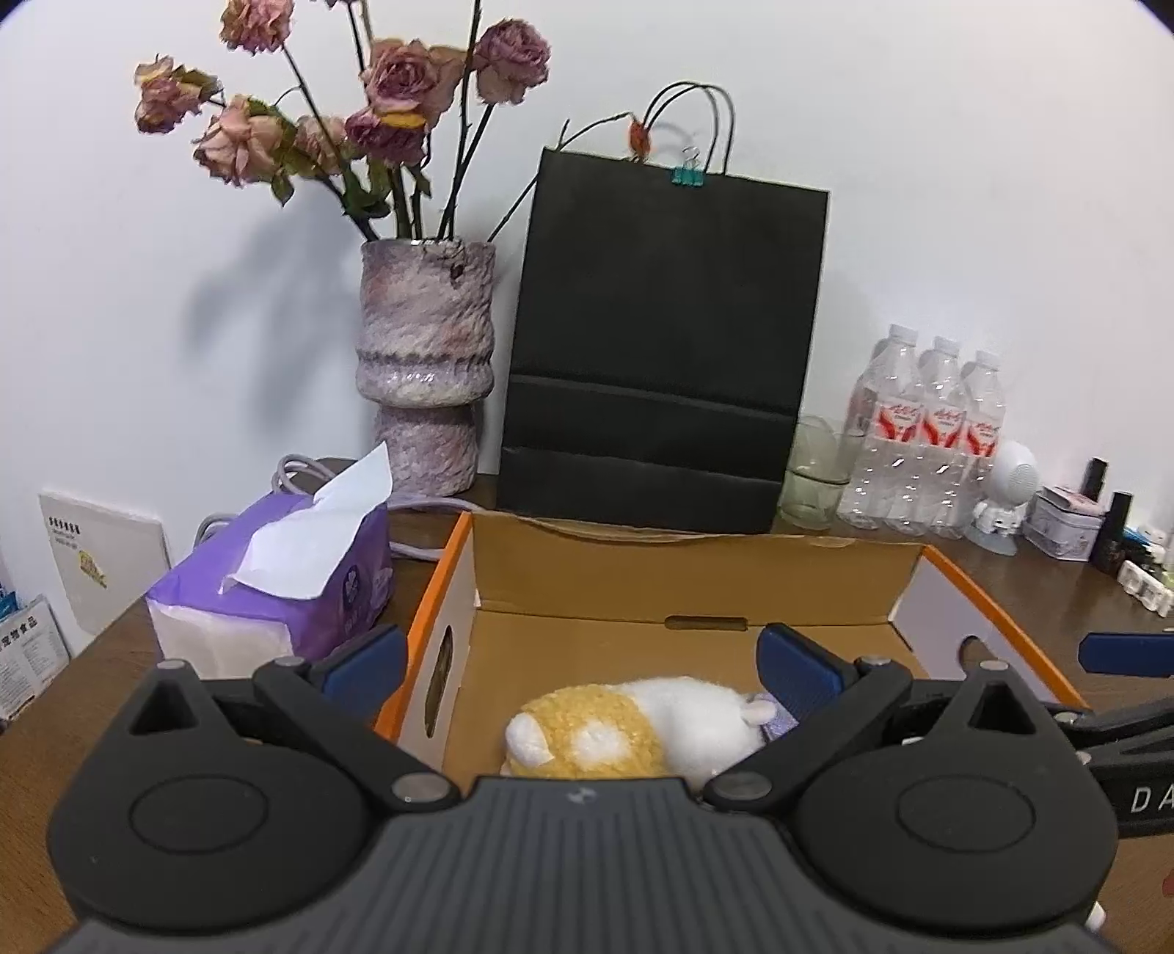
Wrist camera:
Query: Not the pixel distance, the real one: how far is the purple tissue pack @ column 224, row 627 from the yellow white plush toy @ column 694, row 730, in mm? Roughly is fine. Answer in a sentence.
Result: The purple tissue pack @ column 224, row 627 and the yellow white plush toy @ column 694, row 730 are 219 mm apart.
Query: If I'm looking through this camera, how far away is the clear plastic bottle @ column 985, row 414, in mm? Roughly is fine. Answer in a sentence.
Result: The range from the camera to the clear plastic bottle @ column 985, row 414 is 498 mm.
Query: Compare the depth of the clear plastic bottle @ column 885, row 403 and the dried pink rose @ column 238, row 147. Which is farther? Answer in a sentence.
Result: Of the clear plastic bottle @ column 885, row 403 and the dried pink rose @ column 238, row 147, the more remote from the camera is the clear plastic bottle.
